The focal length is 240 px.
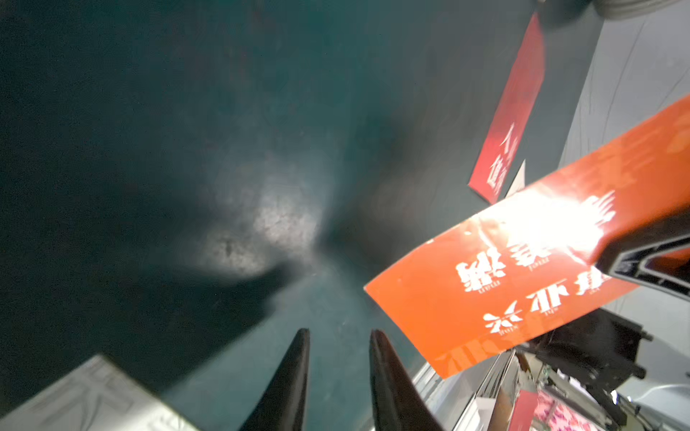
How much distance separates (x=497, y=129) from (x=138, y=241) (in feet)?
0.843

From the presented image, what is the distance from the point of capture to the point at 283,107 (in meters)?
0.079

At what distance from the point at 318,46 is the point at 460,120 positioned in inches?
4.74

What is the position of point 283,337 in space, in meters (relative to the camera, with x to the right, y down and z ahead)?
(-0.027, 0.053, 0.108)

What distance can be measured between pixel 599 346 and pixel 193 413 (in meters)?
0.461

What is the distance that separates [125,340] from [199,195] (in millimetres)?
43

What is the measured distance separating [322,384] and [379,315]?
2.06 inches

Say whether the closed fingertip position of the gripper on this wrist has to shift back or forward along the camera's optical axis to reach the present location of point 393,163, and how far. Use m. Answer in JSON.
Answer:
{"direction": "forward", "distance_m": 0.031}

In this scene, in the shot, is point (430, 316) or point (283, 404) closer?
point (283, 404)

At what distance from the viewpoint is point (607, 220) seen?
93 mm

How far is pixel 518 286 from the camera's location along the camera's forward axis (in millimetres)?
105

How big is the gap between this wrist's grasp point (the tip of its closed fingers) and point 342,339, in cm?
5.1

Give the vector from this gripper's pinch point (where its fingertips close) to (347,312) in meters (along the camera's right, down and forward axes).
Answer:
(0.002, 0.004, 0.042)

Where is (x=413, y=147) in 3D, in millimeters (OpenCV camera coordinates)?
(39, -33, 135)

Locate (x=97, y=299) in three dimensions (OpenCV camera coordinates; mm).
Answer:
(-63, 21, 61)

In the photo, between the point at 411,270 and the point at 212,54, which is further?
the point at 411,270

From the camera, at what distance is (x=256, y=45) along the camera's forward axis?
0.226 feet

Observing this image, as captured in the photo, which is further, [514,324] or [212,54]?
[514,324]

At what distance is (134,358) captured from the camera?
0.071 m

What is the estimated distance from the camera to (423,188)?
156mm

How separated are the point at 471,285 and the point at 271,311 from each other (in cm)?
8.4

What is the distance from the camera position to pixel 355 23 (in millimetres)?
88

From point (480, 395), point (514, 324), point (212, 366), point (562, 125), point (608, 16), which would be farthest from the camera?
point (480, 395)

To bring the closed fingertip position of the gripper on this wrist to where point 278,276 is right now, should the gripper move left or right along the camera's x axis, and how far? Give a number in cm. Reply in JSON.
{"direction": "left", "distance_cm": 2.6}

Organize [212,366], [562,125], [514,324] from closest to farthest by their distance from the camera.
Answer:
[212,366], [514,324], [562,125]

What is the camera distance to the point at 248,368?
10.0 cm

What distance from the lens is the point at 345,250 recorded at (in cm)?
11.9
